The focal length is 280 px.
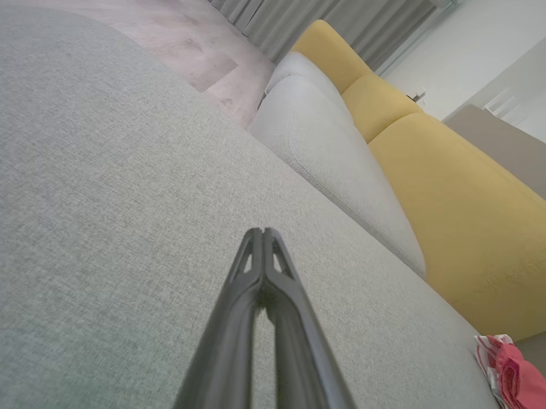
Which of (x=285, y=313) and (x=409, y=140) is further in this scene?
(x=409, y=140)

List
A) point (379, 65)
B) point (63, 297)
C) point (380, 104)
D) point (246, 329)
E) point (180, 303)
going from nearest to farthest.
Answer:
1. point (246, 329)
2. point (63, 297)
3. point (180, 303)
4. point (380, 104)
5. point (379, 65)

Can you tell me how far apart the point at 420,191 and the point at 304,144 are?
636mm

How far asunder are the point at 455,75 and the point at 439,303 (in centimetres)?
204.8

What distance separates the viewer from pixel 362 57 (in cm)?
331.5

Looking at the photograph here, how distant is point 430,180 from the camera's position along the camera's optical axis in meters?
1.05

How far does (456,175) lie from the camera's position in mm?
976

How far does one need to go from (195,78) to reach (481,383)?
1.53m

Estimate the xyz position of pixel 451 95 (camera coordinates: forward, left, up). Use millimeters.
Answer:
(1853, -1162, 716)

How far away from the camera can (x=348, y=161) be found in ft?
2.50

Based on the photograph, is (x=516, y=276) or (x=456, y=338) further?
(x=516, y=276)

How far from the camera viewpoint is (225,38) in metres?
2.44

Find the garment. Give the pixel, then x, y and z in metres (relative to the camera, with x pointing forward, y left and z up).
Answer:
(516, 378), at (0.353, -0.324, -0.231)

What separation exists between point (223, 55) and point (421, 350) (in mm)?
2199

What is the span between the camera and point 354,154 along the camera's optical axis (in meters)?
0.87

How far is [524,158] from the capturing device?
1.17 metres

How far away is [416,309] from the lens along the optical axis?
1.189 ft

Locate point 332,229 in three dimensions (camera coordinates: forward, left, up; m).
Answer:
(0.356, -0.075, -0.032)
